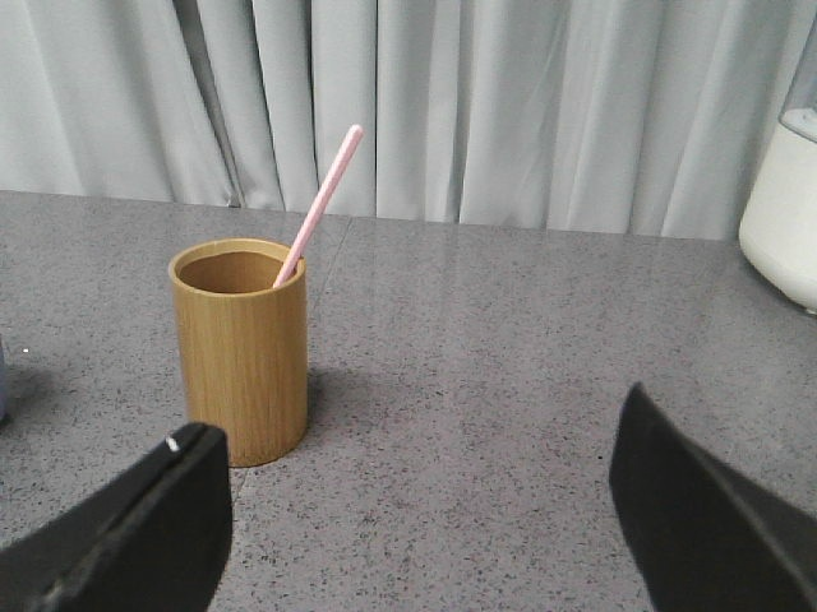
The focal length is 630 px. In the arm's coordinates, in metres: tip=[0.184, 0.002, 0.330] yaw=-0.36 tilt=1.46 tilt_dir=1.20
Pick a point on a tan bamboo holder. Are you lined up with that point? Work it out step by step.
Tan bamboo holder: at (240, 351)
Where the gripper would land, going straight down: below the image
Offset right in the image: about -0.100 m
Offset up in the image: about 0.229 m
Image right, in the arm's axes = (cos(yaw), sin(yaw)) = (cos(-0.36), sin(-0.36)) = (0.936, -0.352)
Image up, in the arm's axes = (-sin(yaw), cos(yaw)) = (0.352, 0.936)
Move = offset right * image right + offset up * image up = -0.100 * (0.936, -0.352) + 0.229 * (0.352, 0.936) = (-0.013, 0.250) m
New position = tip + move = (0.184, 0.002) + (-0.013, 0.250) = (0.171, 0.252) m
Distance to move = sqrt((-0.013)^2 + 0.250^2) = 0.250 m
Lined up (within 0.02 m)? 0.250 >= 0.02, so no
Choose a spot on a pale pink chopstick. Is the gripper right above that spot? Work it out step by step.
Pale pink chopstick: at (321, 203)
Where the gripper would land, going straight down: below the image
Offset right in the image: about -0.054 m
Offset up in the image: about 0.276 m
Image right, in the arm's axes = (cos(yaw), sin(yaw)) = (cos(-0.36), sin(-0.36)) = (0.936, -0.352)
Image up, in the arm's axes = (-sin(yaw), cos(yaw)) = (0.352, 0.936)
Move = offset right * image right + offset up * image up = -0.054 * (0.936, -0.352) + 0.276 * (0.352, 0.936) = (0.047, 0.277) m
New position = tip + move = (0.184, 0.002) + (0.047, 0.277) = (0.231, 0.279) m
Distance to move = sqrt(0.047^2 + 0.277^2) = 0.281 m
Lined up (within 0.02 m)? 0.281 >= 0.02, so no
